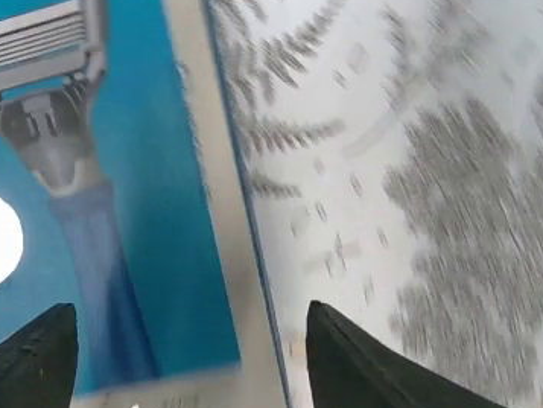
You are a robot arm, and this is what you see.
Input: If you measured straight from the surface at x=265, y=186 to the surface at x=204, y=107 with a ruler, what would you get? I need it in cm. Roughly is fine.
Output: approx. 5 centimetres
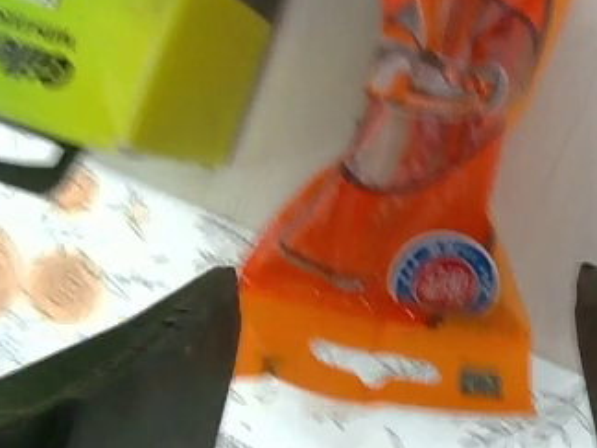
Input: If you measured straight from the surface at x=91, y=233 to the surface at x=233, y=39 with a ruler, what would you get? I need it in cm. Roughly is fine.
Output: approx. 14 centimetres
